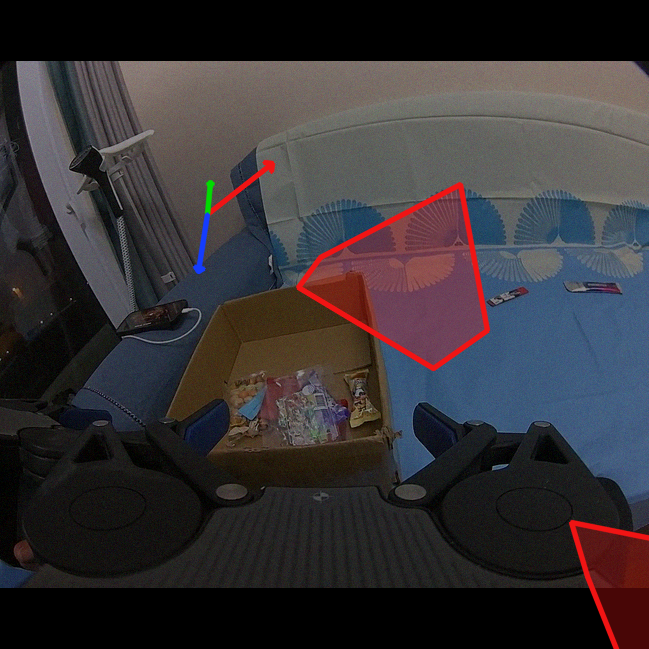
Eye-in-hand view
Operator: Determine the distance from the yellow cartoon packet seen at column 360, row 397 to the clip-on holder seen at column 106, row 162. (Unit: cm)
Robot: 92.9 centimeters
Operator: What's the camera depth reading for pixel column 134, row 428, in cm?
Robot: 37.6 centimeters
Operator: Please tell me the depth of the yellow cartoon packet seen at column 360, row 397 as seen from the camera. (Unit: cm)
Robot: 39.6 centimeters
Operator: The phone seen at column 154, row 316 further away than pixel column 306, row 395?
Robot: yes
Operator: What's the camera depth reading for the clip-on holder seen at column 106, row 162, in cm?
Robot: 61.6 centimeters
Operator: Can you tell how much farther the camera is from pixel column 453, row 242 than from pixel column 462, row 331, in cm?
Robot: 19.8 centimeters
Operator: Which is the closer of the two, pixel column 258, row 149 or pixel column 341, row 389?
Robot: pixel column 341, row 389
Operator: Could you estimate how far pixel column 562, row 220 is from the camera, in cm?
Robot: 57.9 centimeters
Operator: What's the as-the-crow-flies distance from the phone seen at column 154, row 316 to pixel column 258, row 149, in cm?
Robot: 55.2 centimeters
